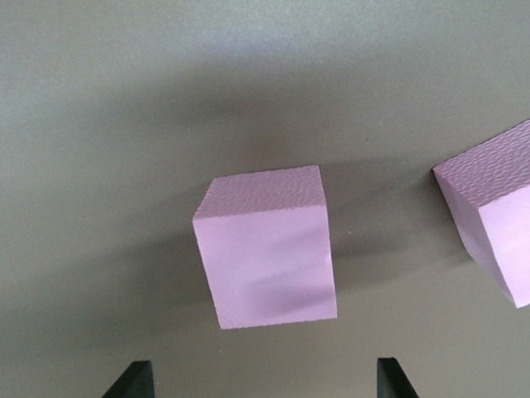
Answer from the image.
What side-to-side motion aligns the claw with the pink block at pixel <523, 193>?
Best guess: 110 mm to the right.
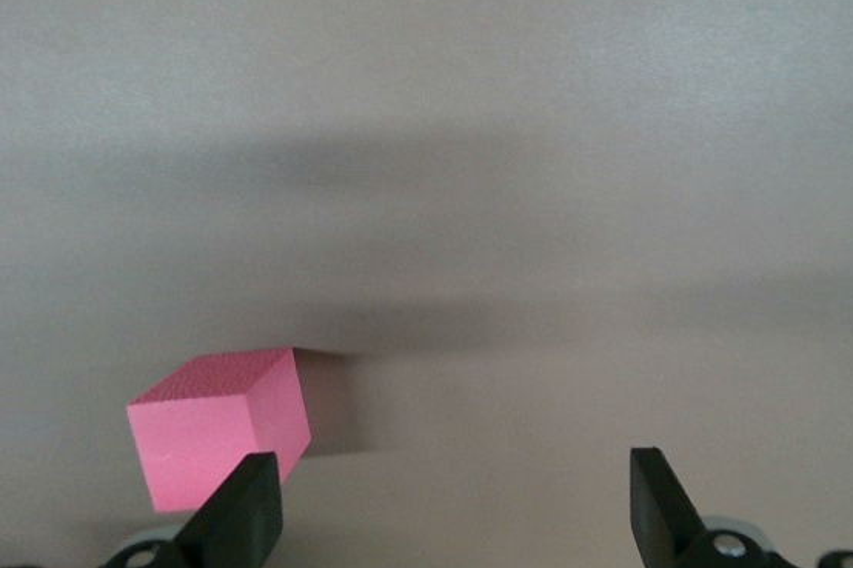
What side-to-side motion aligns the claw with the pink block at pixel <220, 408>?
Best guess: 119 mm to the left.
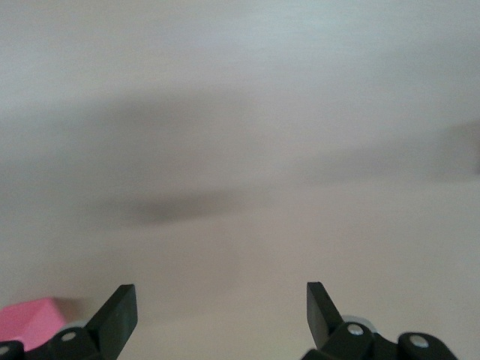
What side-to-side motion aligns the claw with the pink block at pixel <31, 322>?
Best guess: 230 mm to the left.
